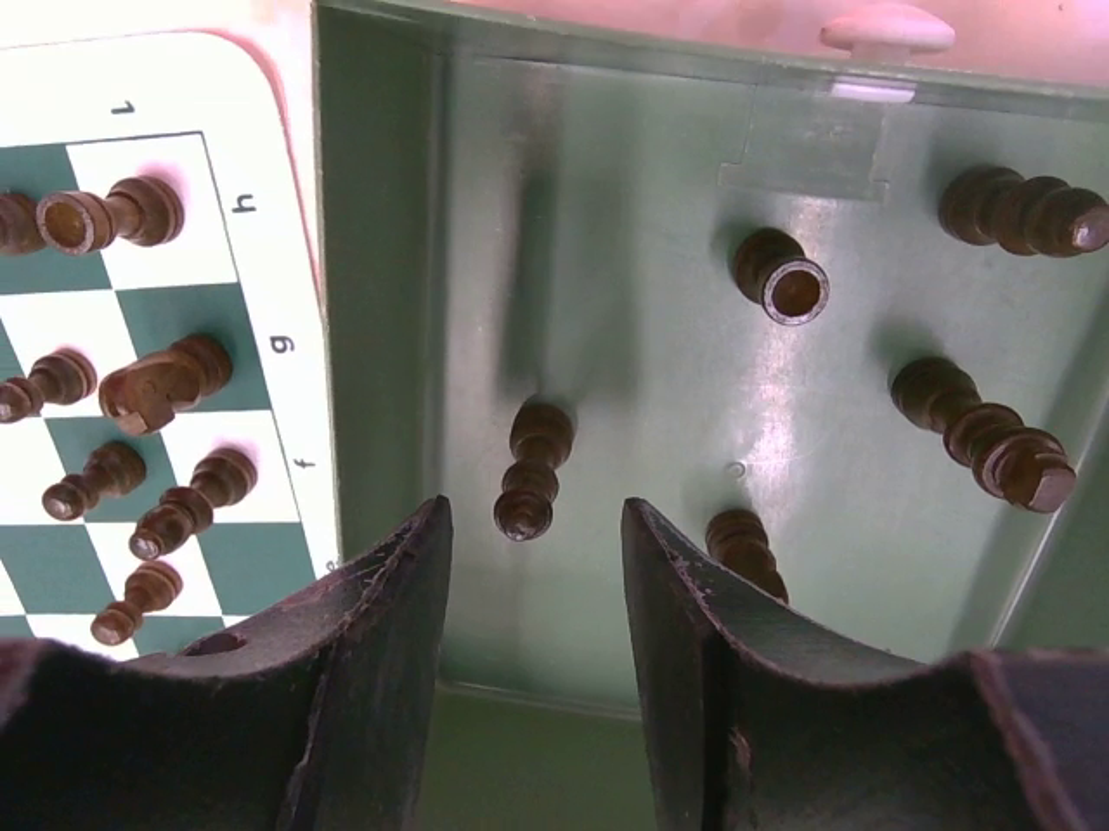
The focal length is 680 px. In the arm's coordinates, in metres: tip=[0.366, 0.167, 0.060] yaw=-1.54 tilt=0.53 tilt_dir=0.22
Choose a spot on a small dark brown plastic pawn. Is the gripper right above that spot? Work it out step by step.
Small dark brown plastic pawn: at (541, 440)
Spot straight below the gripper: (537, 513)
Offset right in the image ≈ -0.003 m
Offset up in the image ≈ 0.006 m
Image right, in the arm's axes = (cos(yaw), sin(yaw)) = (cos(-1.54), sin(-1.54)) = (0.031, -1.000)
Image up, in the arm's axes = (-sin(yaw), cos(yaw)) = (1.000, 0.031)
Move = offset right * image right + offset up * image up = -0.003 * (0.031, -1.000) + 0.006 * (1.000, 0.031) = (0.006, 0.003) m
Goal = tip + move = (0.366, 0.167) + (0.006, 0.003) = (0.372, 0.170) m
Distance to move = sqrt(0.006^2 + 0.003^2) = 0.007 m
Lined up (within 0.02 m)? 0.007 < 0.02, so yes
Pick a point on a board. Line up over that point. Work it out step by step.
Board: at (191, 120)
Spot straight below the gripper: (537, 513)
Offset right in the image ≈ -0.091 m
Offset up in the image ≈ 0.082 m
Image right, in the arm's axes = (cos(yaw), sin(yaw)) = (cos(-1.54), sin(-1.54)) = (0.031, -1.000)
Image up, in the arm's axes = (-sin(yaw), cos(yaw)) = (1.000, 0.031)
Move = offset right * image right + offset up * image up = -0.091 * (0.031, -1.000) + 0.082 * (1.000, 0.031) = (0.079, 0.094) m
Goal = tip + move = (0.366, 0.167) + (0.079, 0.094) = (0.445, 0.261) m
Distance to move = sqrt(0.079^2 + 0.094^2) = 0.123 m
Lined up before the move (within 0.02 m)? 0.123 >= 0.02, so no
